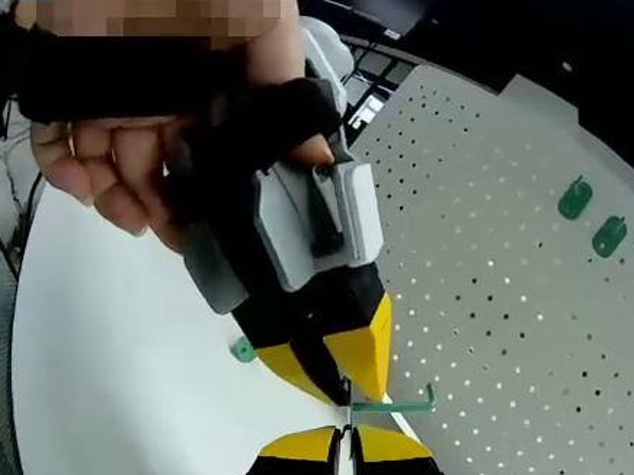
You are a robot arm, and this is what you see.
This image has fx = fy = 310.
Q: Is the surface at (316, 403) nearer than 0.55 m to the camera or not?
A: yep
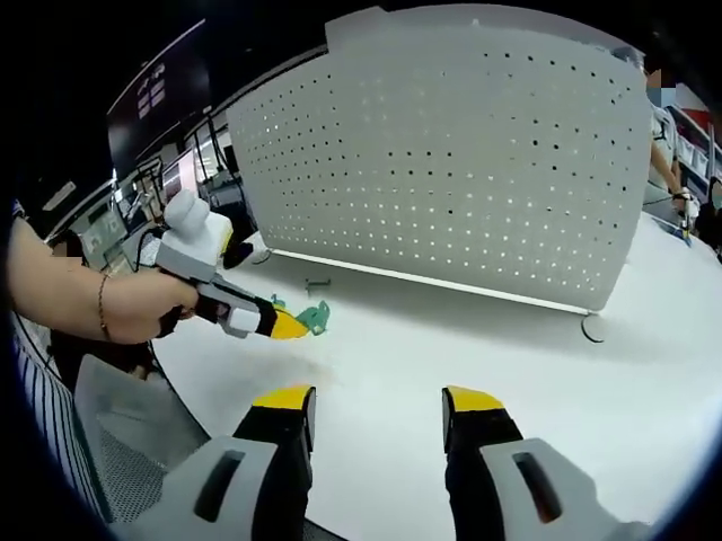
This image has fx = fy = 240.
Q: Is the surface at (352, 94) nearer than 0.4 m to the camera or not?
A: yep
